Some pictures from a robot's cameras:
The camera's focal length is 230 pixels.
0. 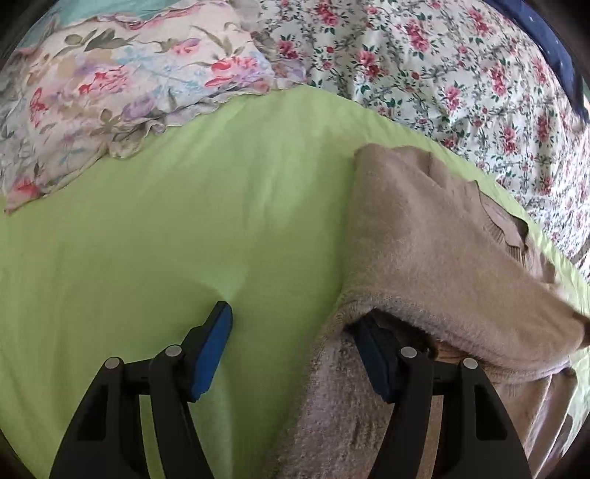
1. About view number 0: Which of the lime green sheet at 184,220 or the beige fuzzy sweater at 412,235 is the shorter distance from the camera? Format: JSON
{"result": "beige fuzzy sweater"}
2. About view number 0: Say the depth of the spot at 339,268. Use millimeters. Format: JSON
{"result_mm": 143}
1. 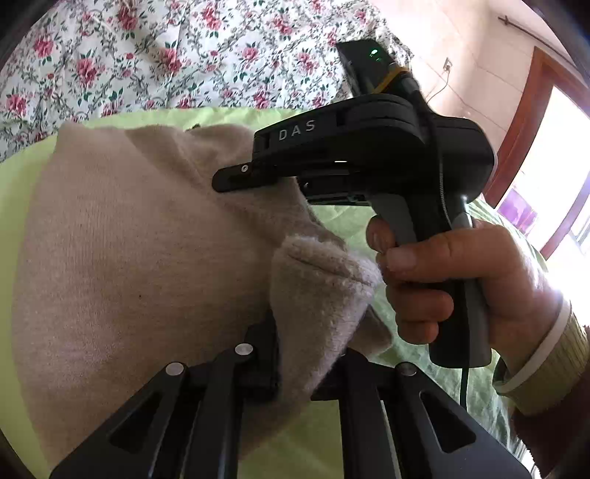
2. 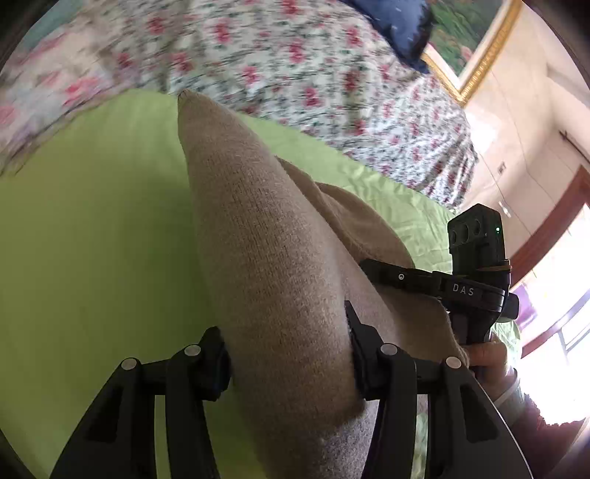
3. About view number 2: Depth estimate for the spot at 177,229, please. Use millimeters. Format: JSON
{"result_mm": 209}
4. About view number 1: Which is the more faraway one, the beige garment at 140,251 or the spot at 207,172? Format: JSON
{"result": "spot at 207,172"}
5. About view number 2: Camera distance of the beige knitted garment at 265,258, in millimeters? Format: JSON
{"result_mm": 87}
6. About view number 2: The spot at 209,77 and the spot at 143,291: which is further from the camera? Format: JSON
{"result": "spot at 209,77"}
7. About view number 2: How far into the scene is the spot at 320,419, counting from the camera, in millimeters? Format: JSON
{"result_mm": 68}
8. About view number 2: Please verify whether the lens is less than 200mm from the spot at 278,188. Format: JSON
{"result": true}
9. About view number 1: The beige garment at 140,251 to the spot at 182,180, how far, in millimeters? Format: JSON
{"result_mm": 63}
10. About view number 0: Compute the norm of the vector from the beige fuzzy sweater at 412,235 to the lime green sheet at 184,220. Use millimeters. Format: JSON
{"result_mm": 149}
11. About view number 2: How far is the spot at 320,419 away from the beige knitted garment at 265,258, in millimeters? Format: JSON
{"result_mm": 67}
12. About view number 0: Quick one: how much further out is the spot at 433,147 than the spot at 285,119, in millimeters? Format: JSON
{"result_mm": 49}
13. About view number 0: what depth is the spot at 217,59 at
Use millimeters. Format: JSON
{"result_mm": 192}
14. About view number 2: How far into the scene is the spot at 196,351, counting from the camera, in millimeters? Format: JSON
{"result_mm": 77}
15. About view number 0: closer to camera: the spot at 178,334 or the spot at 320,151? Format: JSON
{"result": "spot at 178,334"}
